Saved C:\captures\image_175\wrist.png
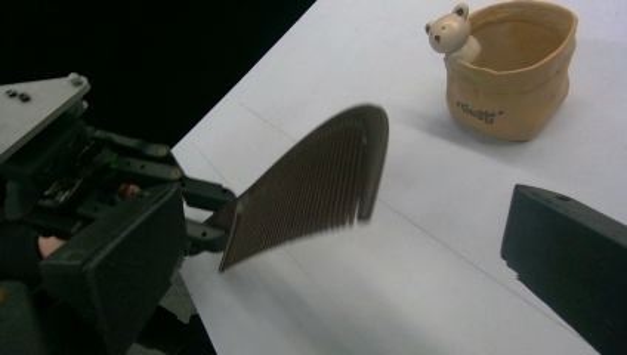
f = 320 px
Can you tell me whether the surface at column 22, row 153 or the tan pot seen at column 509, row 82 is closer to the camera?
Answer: the surface at column 22, row 153
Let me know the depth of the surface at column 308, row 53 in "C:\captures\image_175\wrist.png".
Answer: 473 millimetres
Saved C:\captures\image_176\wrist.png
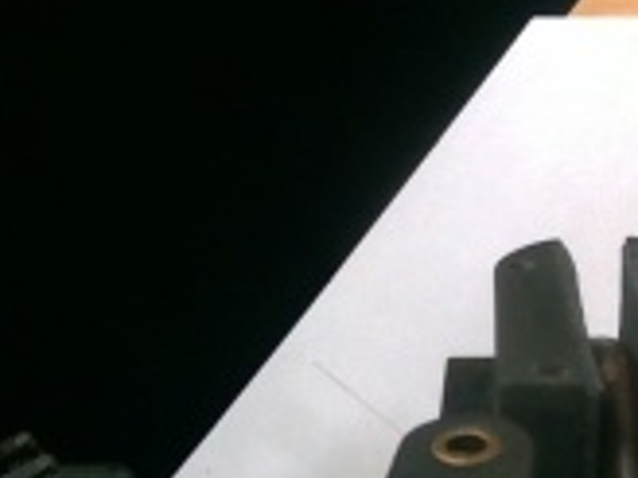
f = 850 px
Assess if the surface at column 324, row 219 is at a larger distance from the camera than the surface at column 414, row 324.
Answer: yes
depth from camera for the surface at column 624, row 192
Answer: 431 millimetres
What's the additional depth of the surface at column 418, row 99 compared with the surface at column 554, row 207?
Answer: 844 millimetres
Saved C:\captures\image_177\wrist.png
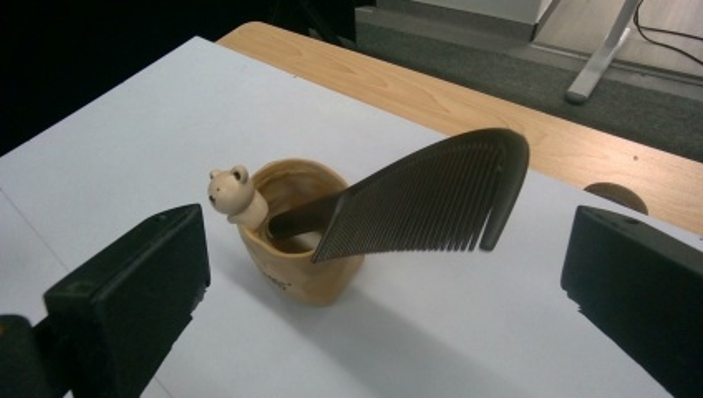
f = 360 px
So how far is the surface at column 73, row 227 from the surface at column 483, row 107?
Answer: 426 millimetres
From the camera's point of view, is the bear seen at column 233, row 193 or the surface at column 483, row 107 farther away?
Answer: the surface at column 483, row 107
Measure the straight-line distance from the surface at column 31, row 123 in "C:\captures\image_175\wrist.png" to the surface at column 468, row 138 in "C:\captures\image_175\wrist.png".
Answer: 299 millimetres
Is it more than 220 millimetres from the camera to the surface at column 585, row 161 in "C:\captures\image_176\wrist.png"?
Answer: yes
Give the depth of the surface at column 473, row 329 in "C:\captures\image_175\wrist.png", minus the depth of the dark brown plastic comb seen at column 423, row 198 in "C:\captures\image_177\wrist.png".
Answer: 82 millimetres
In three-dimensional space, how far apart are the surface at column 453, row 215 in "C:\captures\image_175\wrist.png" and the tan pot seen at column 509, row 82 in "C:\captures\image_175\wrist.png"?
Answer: 103 millimetres
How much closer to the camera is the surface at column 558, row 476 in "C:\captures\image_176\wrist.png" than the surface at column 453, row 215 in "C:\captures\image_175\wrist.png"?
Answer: 174 millimetres
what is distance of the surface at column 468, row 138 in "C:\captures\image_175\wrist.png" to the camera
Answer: 278 millimetres
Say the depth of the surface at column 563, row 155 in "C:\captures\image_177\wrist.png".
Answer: 338 millimetres
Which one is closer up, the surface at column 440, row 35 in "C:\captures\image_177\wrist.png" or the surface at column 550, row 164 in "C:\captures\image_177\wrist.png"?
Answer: the surface at column 550, row 164 in "C:\captures\image_177\wrist.png"
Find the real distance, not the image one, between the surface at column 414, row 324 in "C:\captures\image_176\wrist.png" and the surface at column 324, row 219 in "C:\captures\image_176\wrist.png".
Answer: 789 millimetres
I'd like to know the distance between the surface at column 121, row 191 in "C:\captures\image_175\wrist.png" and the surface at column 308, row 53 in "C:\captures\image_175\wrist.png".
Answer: 339 millimetres
